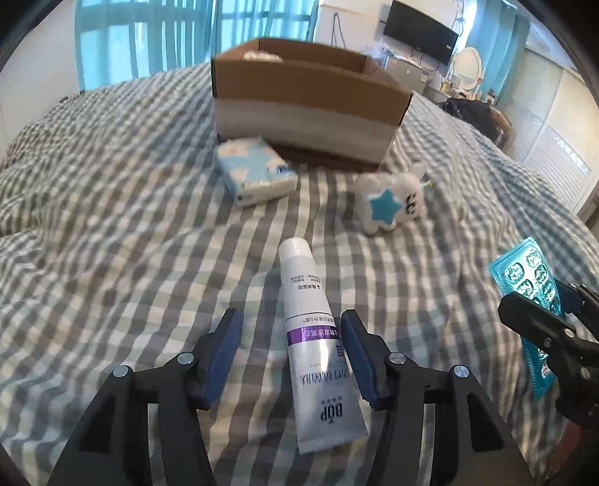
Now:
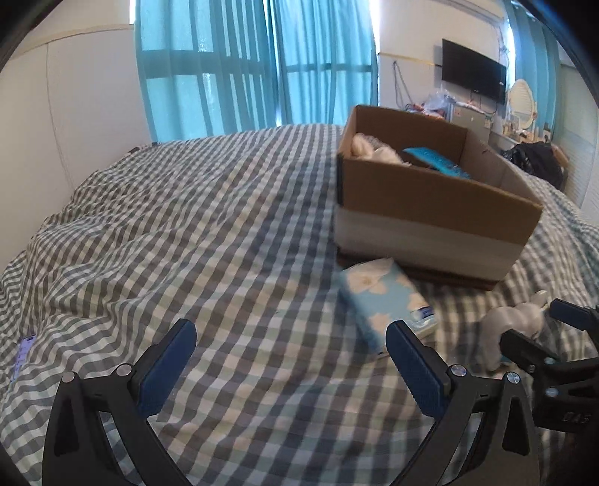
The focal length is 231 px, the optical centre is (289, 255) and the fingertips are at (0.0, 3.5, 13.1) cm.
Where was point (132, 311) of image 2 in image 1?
[54, 204]
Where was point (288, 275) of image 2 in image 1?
[177, 161]
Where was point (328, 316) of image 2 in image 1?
[203, 181]
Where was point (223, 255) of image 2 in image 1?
[127, 152]
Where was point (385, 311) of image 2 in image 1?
[244, 167]
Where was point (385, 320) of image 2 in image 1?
[243, 172]
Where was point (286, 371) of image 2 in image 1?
[166, 224]
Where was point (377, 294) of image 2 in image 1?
[240, 158]
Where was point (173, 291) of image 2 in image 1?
[86, 181]
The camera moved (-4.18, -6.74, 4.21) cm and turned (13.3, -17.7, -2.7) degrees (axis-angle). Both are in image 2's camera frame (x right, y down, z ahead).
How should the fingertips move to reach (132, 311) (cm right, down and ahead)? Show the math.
In image 1: (54, 204)
Lens distortion: too large to triangulate
Depth by eye ≈ 15.8 cm
Right of the camera ≈ -13.3 cm
Down from the camera ≈ 4.7 cm
From the fingertips = (right, down, depth) - fingertips = (-13.3, 4.7, 15.8) - (0.0, 3.5, 13.1) = (-13.3, 1.2, 2.7) cm
Would the fingertips close on that exact spot? no
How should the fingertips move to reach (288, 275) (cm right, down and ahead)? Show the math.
In image 1: (177, 161)
Lens distortion: too large to triangulate
Depth by eye ≈ 20.7 cm
Right of the camera = (x - centre x) * depth / focal length = (288 - 289) * 20.7 / 231 = -0.1 cm
Down from the camera = (y - centre y) * depth / focal length = (275 - 255) * 20.7 / 231 = 1.8 cm
From the fingertips = (right, down, depth) - fingertips = (-0.1, 1.8, 20.7) - (0.0, 3.5, 13.1) = (-0.1, -1.7, 7.6) cm
Would the fingertips close on that exact spot? no
